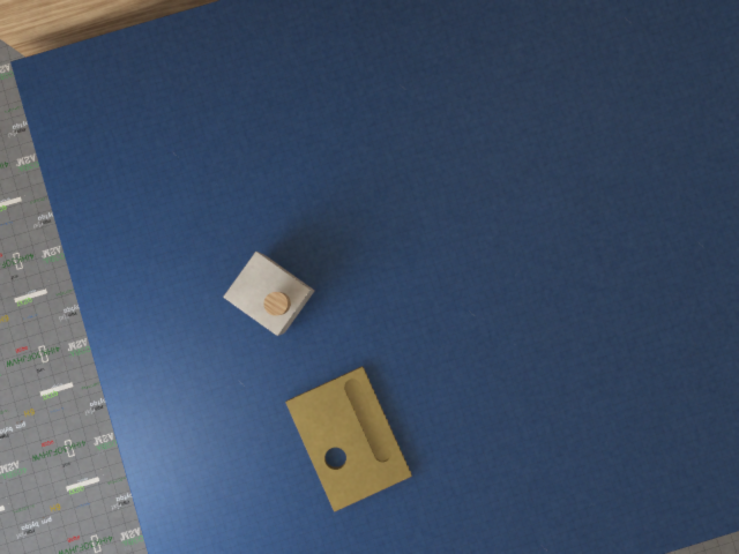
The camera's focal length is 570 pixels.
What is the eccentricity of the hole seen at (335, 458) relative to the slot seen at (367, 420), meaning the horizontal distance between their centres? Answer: Approximately 7.4 centimetres
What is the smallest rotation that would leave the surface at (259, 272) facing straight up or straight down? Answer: Approximately 0 deg
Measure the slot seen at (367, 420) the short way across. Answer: Approximately 2.5 centimetres
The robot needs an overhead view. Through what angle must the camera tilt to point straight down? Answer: Approximately 2 deg
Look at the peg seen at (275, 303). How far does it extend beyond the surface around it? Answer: Approximately 3.2 centimetres
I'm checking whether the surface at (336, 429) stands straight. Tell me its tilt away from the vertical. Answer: Approximately 90 deg
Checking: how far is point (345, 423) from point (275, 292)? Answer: Approximately 23.0 centimetres
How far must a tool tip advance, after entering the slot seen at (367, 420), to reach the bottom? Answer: Approximately 0.7 centimetres
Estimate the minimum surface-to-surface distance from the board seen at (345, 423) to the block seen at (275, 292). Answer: Approximately 9.4 centimetres
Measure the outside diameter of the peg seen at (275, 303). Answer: Approximately 3.2 centimetres
